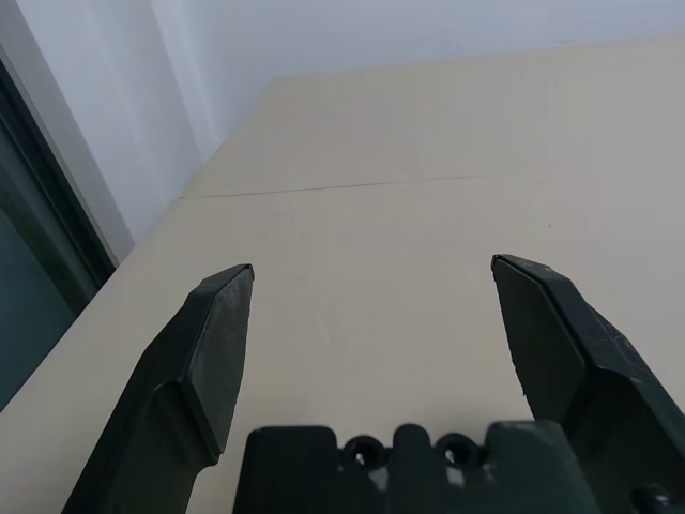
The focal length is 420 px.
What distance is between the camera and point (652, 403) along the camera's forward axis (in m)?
0.07

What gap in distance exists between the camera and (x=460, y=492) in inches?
2.22

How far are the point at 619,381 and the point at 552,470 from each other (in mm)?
28

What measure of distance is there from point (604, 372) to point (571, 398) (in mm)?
11

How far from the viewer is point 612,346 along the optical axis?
8.1cm

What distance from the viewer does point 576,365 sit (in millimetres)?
83

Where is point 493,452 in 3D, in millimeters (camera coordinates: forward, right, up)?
(61, 22, -28)

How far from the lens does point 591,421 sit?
0.08m

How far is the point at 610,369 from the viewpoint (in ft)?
0.25

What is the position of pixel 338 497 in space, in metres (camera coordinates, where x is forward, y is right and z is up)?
(0.057, -0.001, -0.032)

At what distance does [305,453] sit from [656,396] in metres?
0.06

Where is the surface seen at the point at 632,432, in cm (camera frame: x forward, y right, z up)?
(7.3, 5.0, -3.0)

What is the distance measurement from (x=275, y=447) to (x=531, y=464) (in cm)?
3.7

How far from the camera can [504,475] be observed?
0.06 metres

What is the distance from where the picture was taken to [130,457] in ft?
0.23

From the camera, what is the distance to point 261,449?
65mm

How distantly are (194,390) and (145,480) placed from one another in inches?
0.67
